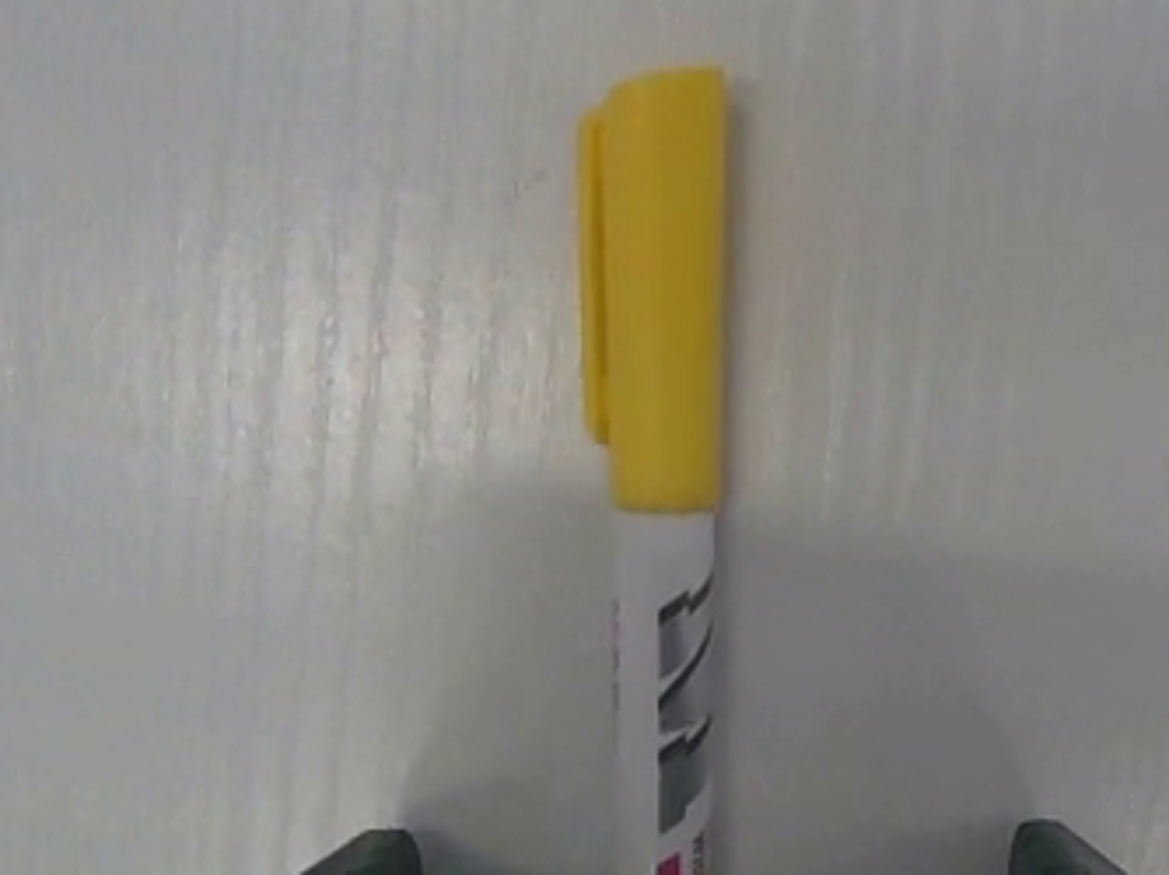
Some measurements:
- depth reading for the yellow cap seen at (x=649, y=155): 12.6cm.
- the yellow cap seen at (x=649, y=155) estimated length: 4.0cm.
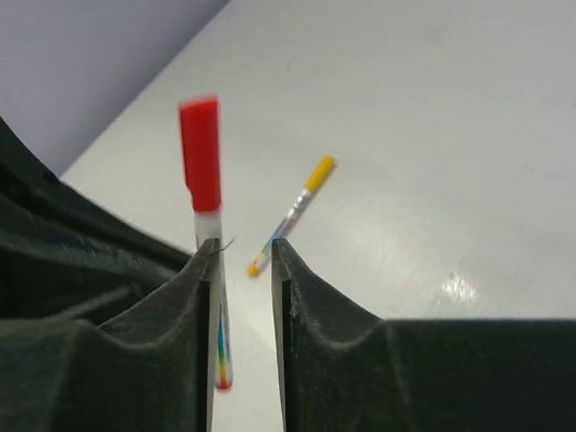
- depth reading for the red cap seen at (x=197, y=114): 13.3cm.
- the red cap seen at (x=197, y=114) estimated length: 3.9cm.
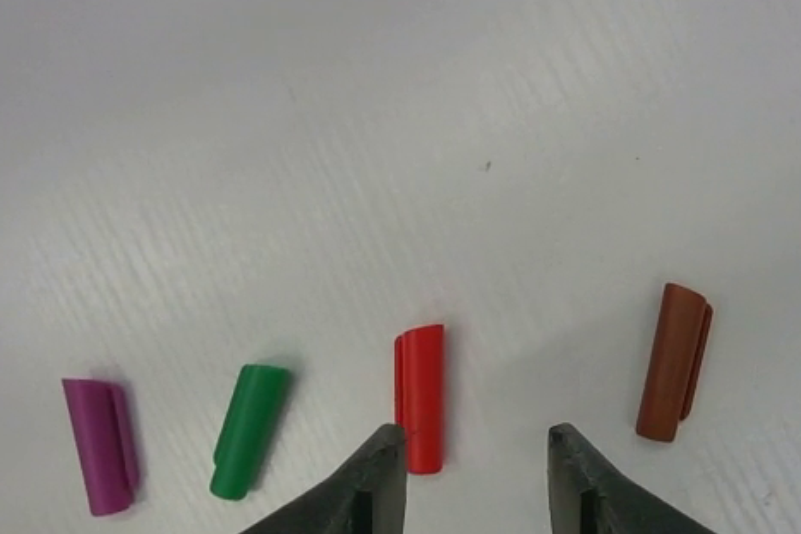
- depth reading for the green cap seen at (x=261, y=385): 19.0cm.
- the green cap seen at (x=261, y=385) estimated length: 4.1cm.
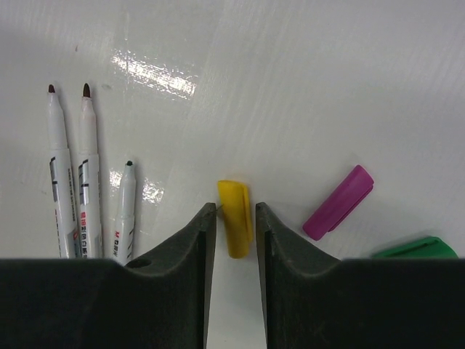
- depth reading for the yellow-capped pen: 14.2cm.
- the yellow-capped pen estimated length: 4.1cm.
